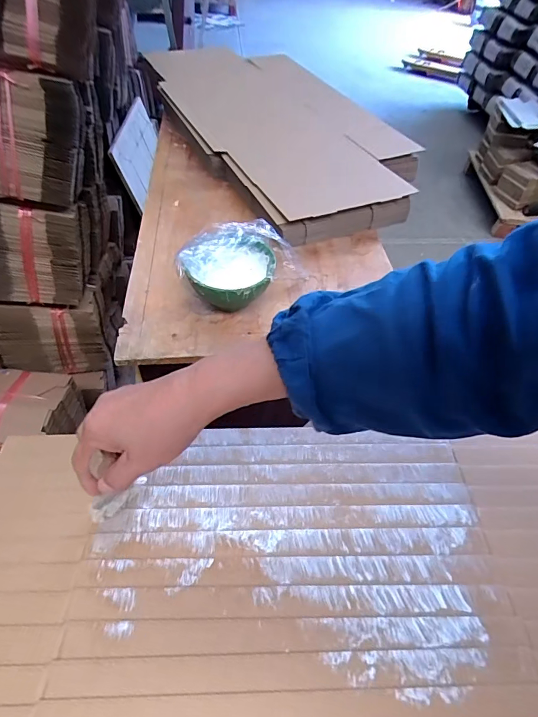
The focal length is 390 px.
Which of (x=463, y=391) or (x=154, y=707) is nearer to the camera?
(x=463, y=391)

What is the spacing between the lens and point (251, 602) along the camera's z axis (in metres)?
0.364

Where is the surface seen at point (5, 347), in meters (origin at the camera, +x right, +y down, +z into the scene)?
(-0.685, -0.028, 1.027)

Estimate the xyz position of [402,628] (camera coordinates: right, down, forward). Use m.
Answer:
(0.120, 0.244, 0.356)

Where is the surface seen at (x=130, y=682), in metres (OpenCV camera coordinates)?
(-0.113, 0.264, 0.321)

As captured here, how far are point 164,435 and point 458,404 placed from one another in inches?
8.16

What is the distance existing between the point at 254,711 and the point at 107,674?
0.123 m

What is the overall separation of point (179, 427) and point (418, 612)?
0.288 meters

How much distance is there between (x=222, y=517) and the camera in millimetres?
418

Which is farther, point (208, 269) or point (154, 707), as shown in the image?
point (208, 269)

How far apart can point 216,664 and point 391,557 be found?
18.9cm

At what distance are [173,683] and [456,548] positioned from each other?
294mm

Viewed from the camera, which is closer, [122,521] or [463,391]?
[463,391]

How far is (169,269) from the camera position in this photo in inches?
26.48

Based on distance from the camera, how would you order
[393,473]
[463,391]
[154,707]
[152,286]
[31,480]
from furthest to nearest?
[31,480], [152,286], [393,473], [154,707], [463,391]

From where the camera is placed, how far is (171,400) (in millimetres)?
282

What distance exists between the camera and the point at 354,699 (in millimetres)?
322

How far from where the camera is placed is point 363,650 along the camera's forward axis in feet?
1.127

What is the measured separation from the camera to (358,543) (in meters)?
0.406

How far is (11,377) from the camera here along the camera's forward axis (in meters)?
0.904

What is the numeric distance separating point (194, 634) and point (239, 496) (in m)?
0.130

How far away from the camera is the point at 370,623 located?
35.8cm

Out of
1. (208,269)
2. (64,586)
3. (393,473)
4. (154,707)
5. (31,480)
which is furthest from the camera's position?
(31,480)
